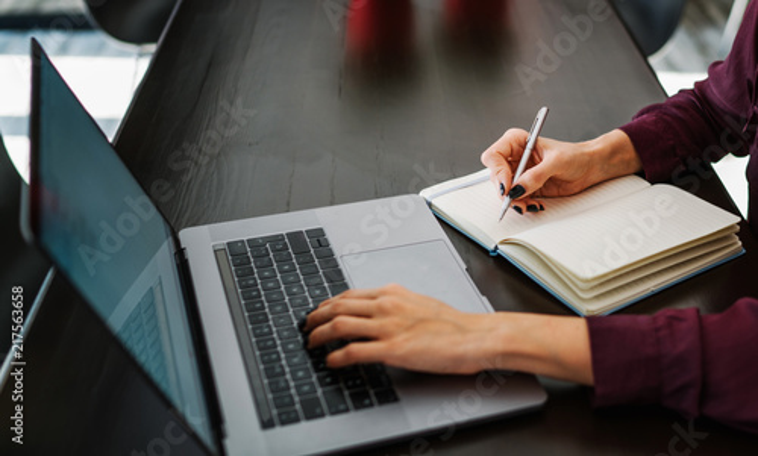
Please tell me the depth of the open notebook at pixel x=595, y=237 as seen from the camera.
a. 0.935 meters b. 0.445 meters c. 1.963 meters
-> a
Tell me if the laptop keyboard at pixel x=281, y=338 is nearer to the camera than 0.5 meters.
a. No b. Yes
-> a
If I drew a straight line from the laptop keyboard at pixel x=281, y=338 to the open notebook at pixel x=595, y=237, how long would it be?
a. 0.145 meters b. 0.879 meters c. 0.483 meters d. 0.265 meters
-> d
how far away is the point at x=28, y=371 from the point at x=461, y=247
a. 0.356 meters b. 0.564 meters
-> a
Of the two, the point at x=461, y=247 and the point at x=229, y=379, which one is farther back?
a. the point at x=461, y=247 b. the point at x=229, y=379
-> a
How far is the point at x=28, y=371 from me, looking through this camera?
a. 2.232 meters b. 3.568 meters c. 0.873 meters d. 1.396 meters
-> c
